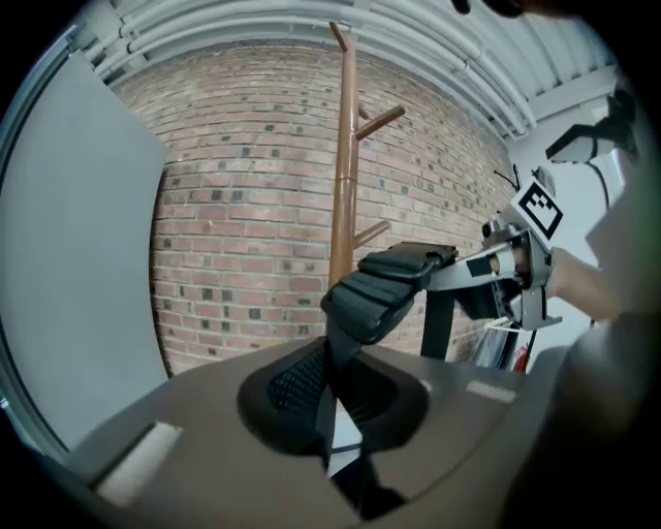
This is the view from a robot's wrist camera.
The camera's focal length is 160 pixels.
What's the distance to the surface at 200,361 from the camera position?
around 0.462 meters
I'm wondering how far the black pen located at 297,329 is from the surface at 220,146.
not visible
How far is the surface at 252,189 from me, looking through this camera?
around 0.476 meters
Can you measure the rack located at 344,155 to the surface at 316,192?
around 0.345 meters
